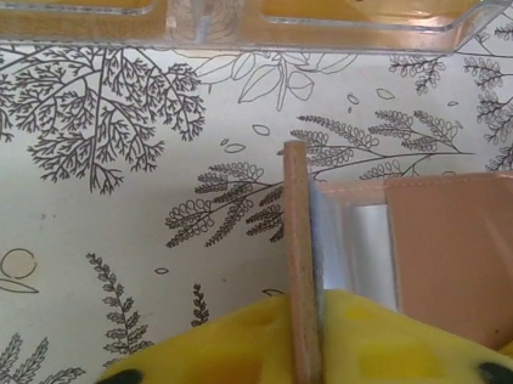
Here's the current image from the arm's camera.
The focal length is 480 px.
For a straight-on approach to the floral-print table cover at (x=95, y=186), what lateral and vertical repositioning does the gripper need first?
left by 5.6 cm, then up by 0.8 cm

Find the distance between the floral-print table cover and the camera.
around 12.3 cm

